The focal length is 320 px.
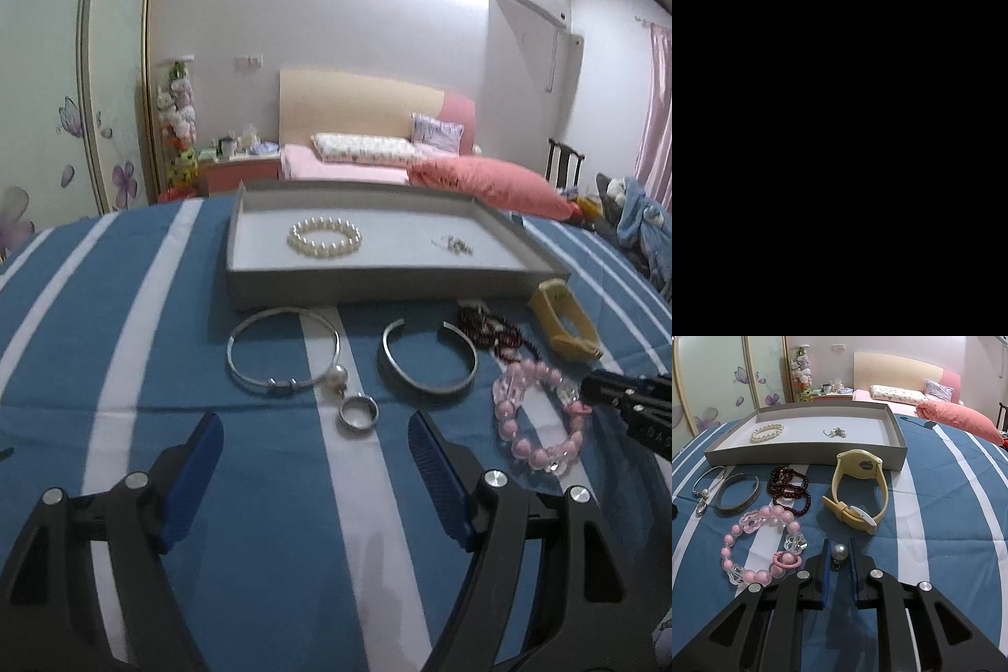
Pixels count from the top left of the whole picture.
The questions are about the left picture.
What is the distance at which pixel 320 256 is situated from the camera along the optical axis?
0.277 meters

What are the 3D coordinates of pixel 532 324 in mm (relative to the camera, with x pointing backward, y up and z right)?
(-243, 10, 174)

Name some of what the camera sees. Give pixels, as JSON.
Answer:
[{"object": "ring", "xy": [357, 412]}]

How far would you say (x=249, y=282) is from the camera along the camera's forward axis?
0.657 feet

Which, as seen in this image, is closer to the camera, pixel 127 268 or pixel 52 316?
pixel 52 316

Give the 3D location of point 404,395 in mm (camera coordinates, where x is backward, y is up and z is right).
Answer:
(-179, -34, 40)

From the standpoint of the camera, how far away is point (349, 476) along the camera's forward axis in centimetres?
14.1

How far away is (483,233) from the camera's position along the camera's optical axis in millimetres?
371

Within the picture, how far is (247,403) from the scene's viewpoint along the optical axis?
16.5 centimetres

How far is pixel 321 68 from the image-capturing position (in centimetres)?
155.7

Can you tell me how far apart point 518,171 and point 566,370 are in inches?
56.54

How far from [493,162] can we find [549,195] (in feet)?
1.006

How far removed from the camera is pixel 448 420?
0.168 meters

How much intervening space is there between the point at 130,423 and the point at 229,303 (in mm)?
113

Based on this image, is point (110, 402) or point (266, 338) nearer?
point (110, 402)

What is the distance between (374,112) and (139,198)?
1650mm

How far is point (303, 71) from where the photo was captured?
4.997ft

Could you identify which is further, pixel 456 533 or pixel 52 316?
pixel 52 316
